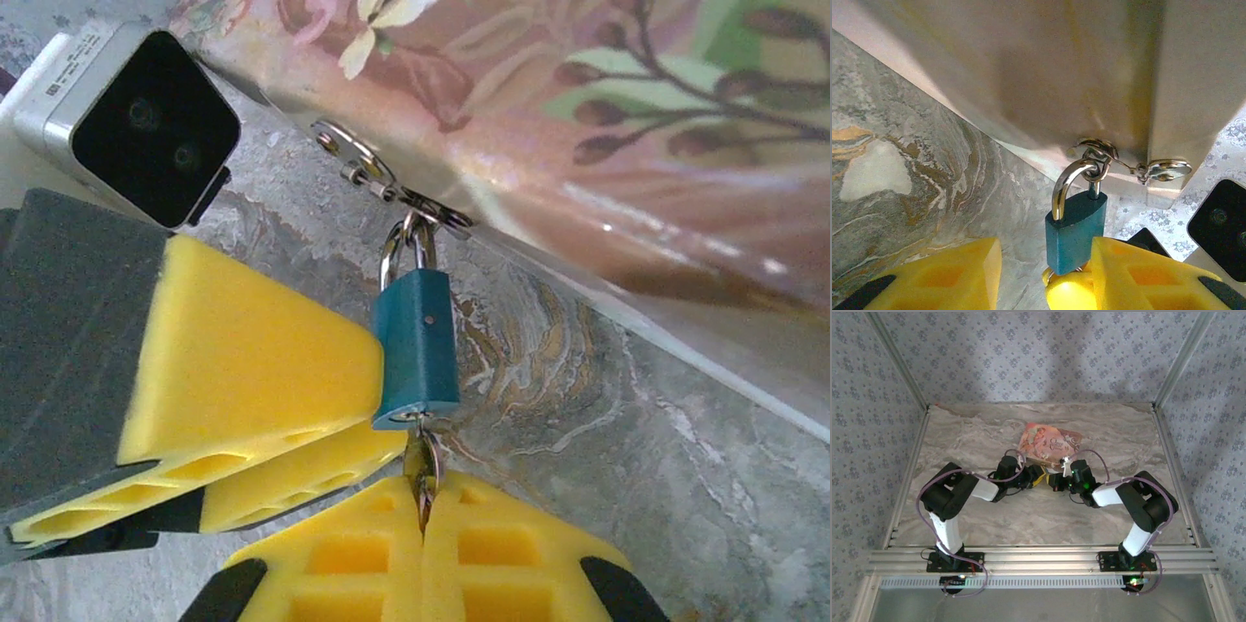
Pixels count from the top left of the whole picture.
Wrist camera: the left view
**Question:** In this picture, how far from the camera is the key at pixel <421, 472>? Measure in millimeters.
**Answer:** 90 millimeters.

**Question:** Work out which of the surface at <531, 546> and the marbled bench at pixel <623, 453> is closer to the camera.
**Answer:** The surface at <531, 546>.

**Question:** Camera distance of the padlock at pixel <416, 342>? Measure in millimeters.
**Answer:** 89 millimeters.

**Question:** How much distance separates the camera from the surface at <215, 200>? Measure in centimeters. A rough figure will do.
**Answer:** 31 centimeters.

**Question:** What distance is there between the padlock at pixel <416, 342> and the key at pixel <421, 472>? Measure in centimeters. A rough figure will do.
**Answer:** 2 centimeters.

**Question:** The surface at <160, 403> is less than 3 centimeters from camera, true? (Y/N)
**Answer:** N.

